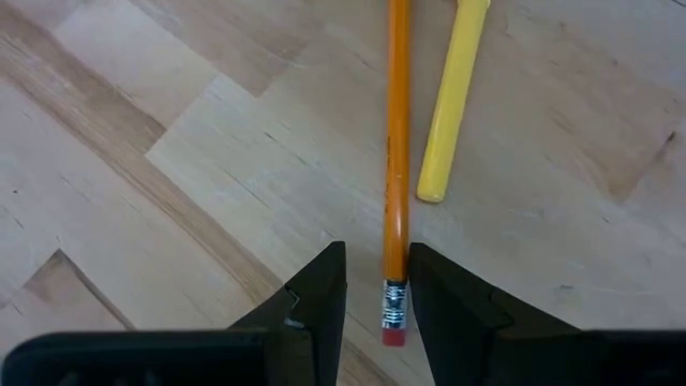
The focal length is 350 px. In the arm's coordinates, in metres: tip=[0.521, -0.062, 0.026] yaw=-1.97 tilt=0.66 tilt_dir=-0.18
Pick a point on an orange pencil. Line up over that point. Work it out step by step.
Orange pencil: pixel (399, 150)
Spot straight below the gripper: (379, 258)
Error right in the image ≈ 0.009 m
Error up in the image ≈ 0.035 m
Image right, in the arm's axes = (cos(yaw), sin(yaw)) = (cos(-1.97), sin(-1.97)) = (-0.389, -0.921)
Image up, in the arm's axes = (-sin(yaw), cos(yaw)) = (0.921, -0.389)
Move = error right × image right + error up × image up = 0.009 × (-0.389, -0.921) + 0.035 × (0.921, -0.389) = (0.029, -0.022) m
Target = tip + move = (0.521, -0.062) + (0.029, -0.022) = (0.550, -0.084) m
Length of the move = √(0.029² + (-0.022)²) = 0.036 m
Lined up before the move (within 0.02 m)? 0.036 ≥ 0.02, so no
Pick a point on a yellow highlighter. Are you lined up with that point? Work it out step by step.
Yellow highlighter: pixel (450, 102)
Spot straight below the gripper: (379, 258)
Error right in the image ≈ 0.027 m
Error up in the image ≈ 0.052 m
Image right, in the arm's axes = (cos(yaw), sin(yaw)) = (cos(-1.97), sin(-1.97)) = (-0.389, -0.921)
Image up, in the arm's axes = (-sin(yaw), cos(yaw)) = (0.921, -0.389)
Move = error right × image right + error up × image up = 0.027 × (-0.389, -0.921) + 0.052 × (0.921, -0.389) = (0.037, -0.045) m
Target = tip + move = (0.521, -0.062) + (0.037, -0.045) = (0.558, -0.107) m
Length of the move = √(0.037² + (-0.045)²) = 0.058 m
Lined up (within 0.02 m)? 0.058 ≥ 0.02, so no
